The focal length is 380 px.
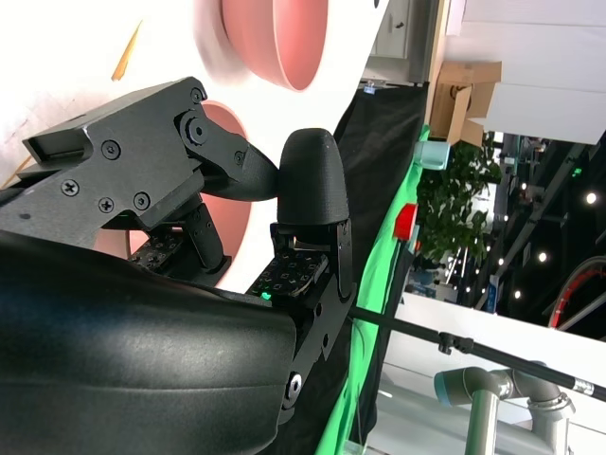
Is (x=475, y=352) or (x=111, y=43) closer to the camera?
(x=111, y=43)

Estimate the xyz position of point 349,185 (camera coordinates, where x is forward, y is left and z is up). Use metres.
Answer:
(1.004, -0.119, 0.118)

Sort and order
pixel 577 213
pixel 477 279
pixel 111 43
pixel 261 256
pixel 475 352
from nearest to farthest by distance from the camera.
pixel 111 43, pixel 261 256, pixel 475 352, pixel 577 213, pixel 477 279

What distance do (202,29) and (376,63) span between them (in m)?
1.85

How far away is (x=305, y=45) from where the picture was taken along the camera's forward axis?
1.156 ft

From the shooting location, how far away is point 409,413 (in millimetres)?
1621

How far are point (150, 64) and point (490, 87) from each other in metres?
2.12

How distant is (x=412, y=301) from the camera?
7.096ft

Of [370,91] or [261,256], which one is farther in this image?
[370,91]

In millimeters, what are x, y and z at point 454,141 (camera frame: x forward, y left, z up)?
(2136, -854, 504)

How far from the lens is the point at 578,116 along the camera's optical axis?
6.772 feet

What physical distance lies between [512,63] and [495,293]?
4.07 meters

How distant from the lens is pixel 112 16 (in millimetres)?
199

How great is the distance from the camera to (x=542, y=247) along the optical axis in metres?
4.85

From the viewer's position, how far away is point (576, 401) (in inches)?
72.86

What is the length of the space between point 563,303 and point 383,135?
13.874 feet

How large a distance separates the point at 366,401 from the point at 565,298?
157.52 inches

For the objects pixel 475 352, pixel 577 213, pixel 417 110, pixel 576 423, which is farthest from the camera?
pixel 577 213

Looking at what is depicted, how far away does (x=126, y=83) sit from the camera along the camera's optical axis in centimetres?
21.7

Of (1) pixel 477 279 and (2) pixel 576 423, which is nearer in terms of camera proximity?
(2) pixel 576 423

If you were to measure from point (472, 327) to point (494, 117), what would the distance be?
1249mm

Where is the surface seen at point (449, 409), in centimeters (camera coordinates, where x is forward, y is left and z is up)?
(158.0, -61.5, -77.0)

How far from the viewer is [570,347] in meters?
1.90
